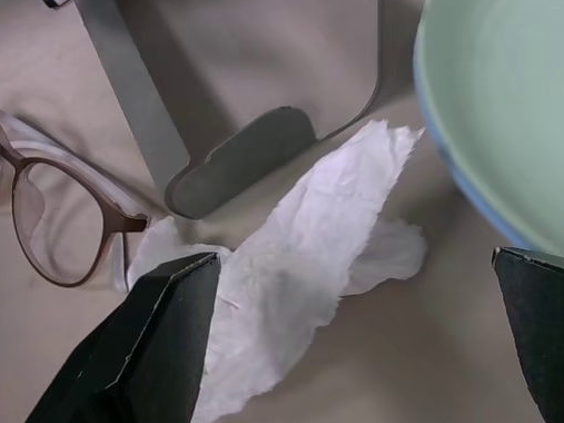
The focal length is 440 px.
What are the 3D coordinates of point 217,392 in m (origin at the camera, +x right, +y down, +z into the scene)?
(-0.016, 0.047, 0.112)

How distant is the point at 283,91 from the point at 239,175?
1.68 inches

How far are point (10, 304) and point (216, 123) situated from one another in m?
0.103

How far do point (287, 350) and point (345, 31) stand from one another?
12.3cm

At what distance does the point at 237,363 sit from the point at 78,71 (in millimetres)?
167

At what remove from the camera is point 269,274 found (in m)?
0.115

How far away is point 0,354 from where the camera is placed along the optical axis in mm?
158

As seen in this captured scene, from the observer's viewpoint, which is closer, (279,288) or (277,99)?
(279,288)

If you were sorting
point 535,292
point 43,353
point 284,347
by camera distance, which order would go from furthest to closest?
point 43,353 → point 284,347 → point 535,292

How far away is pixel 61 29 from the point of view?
22.7cm

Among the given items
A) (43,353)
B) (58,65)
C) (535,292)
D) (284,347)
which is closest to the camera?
(535,292)

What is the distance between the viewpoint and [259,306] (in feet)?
0.365

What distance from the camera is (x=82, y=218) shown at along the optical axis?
17.2 centimetres

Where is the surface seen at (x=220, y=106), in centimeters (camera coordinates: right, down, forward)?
(-2.4, -4.1, 17.3)

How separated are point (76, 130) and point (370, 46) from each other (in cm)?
13.0

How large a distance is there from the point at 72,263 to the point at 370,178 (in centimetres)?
11.8

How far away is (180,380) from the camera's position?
75 millimetres

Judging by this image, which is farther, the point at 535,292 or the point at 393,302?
the point at 393,302

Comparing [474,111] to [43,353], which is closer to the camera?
[474,111]

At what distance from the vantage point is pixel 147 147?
5.57 inches

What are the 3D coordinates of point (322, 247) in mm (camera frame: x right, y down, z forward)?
(11, 9, 112)

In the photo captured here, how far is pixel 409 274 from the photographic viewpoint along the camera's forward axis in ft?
0.408

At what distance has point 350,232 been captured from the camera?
0.109 m
